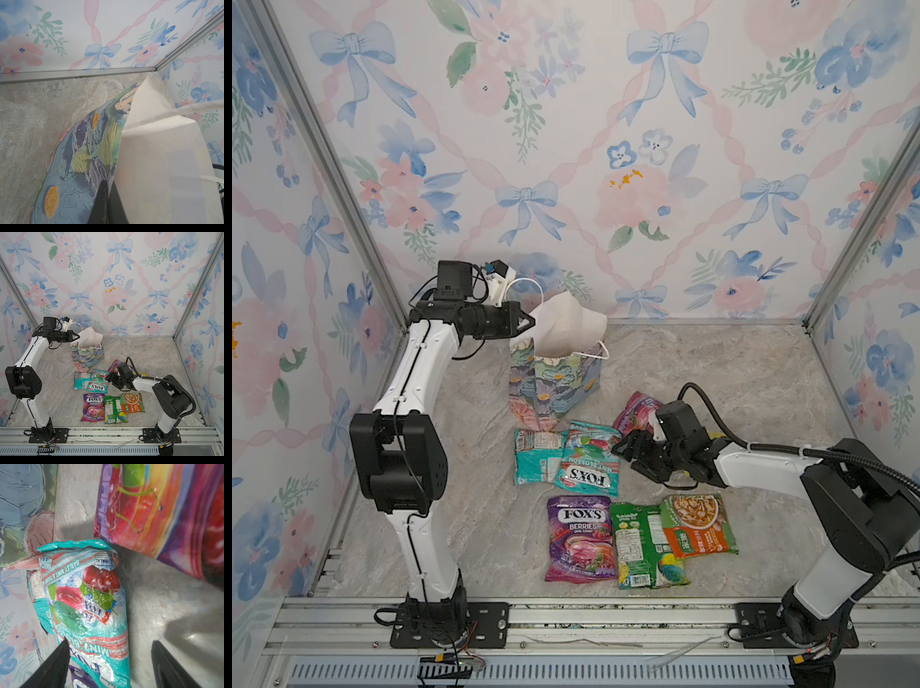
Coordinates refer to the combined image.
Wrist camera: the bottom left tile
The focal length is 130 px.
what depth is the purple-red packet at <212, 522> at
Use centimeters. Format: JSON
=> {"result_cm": 4.7}
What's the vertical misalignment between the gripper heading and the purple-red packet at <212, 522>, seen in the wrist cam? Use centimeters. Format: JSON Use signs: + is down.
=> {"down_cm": -8.3}
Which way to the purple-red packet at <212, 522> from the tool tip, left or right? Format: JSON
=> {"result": "right"}
